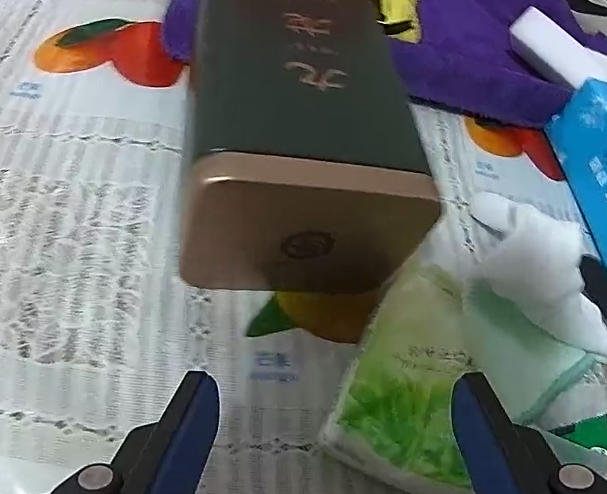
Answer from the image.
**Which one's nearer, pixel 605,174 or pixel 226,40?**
That would be pixel 226,40.

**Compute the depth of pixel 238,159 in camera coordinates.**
Close to 0.130 meters.

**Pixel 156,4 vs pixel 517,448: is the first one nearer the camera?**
nope

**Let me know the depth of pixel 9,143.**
Maybe 0.179 meters.

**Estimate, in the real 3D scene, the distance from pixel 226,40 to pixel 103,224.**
Somewhere around 0.081 meters.

